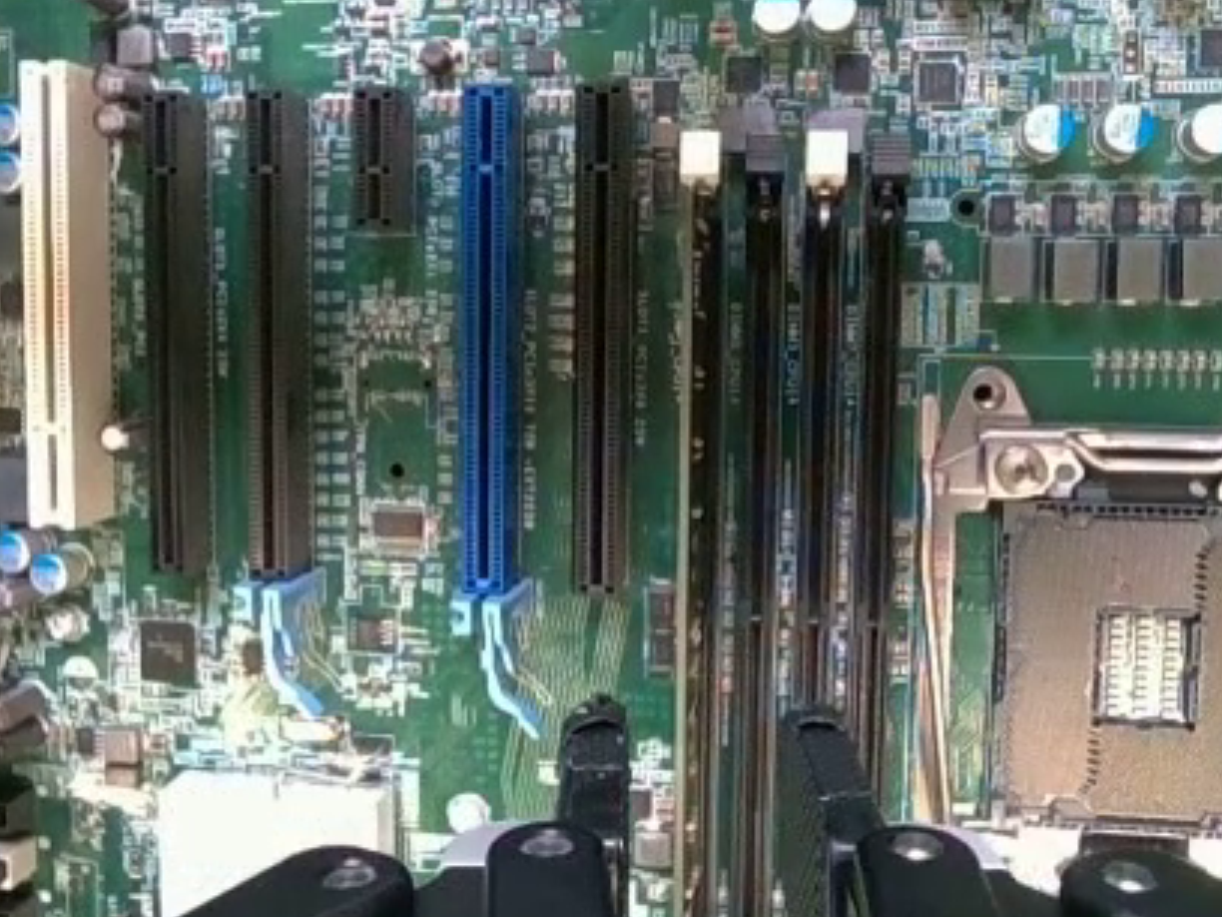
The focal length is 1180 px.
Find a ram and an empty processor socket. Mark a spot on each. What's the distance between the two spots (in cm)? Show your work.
Ram: pixel (702, 564), depth ≈ 21.0 cm
Empty processor socket: pixel (1145, 639), depth ≈ 20.1 cm
Offset in the image plane ≈ 7.6 cm
Depth offset = 21.0 − 20.1 = 0.9 cm
Distance = √(offset in the image plane² + depth offset²) = √(7.6² + 0.9²) = 7.7 cm
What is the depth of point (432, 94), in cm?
21.4
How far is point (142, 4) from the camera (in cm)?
22.0
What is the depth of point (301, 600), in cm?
22.0
